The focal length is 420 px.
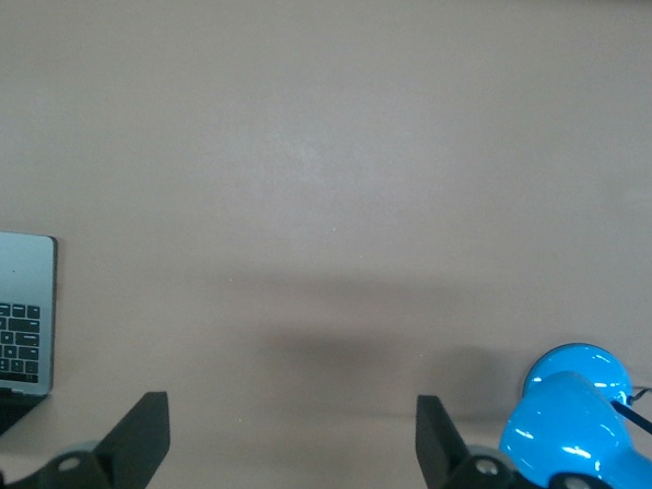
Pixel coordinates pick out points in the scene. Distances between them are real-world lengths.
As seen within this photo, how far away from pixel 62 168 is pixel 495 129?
54.7cm

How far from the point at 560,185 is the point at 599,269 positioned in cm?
12.2

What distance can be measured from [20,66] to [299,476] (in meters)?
0.639

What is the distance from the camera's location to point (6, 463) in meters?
0.563

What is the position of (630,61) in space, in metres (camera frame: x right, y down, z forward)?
(0.379, -0.227, 0.525)

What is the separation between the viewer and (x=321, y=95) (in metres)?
0.526

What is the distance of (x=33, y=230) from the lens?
0.537 metres

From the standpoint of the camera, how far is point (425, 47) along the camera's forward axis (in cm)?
52.2

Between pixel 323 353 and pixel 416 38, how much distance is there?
0.413 m

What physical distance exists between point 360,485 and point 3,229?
57.9 cm

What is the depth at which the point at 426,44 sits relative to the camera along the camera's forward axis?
52.2 centimetres

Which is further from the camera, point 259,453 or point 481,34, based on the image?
point 259,453

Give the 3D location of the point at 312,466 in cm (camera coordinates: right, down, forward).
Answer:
(-1.8, 30.2, 56.6)

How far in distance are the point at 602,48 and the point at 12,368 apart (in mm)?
855

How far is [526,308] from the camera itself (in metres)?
0.549

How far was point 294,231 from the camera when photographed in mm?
539

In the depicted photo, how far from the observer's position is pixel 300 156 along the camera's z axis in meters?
0.531

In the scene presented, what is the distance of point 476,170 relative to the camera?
534mm

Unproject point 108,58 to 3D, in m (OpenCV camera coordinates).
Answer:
(-0.269, -0.230, 0.520)

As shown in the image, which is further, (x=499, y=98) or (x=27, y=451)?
(x=27, y=451)
